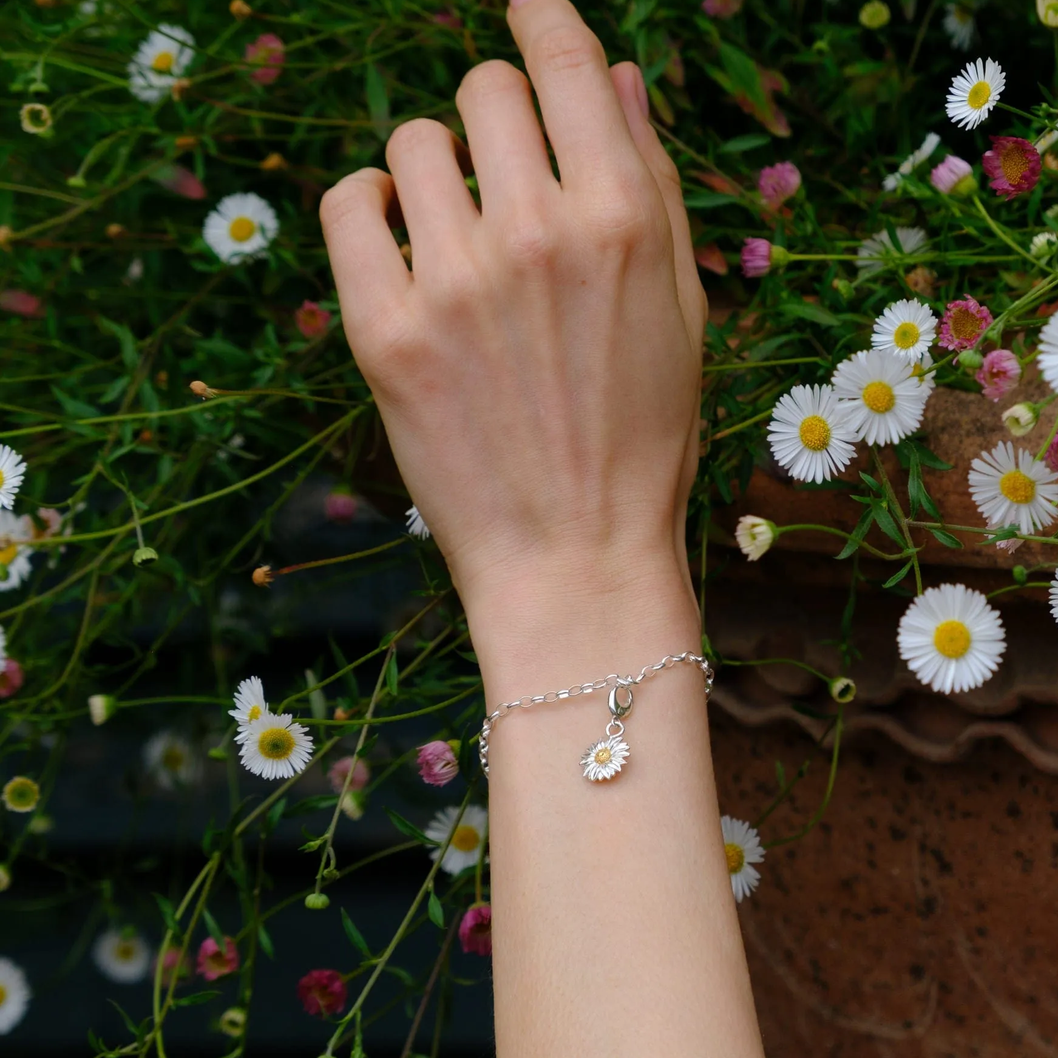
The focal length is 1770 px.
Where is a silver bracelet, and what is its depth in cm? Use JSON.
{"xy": [618, 706], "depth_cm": 39.6}
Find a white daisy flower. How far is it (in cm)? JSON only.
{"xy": [952, 638], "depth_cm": 42.3}
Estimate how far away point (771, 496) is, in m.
0.47
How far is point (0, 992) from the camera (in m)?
0.58
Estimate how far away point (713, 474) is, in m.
0.45
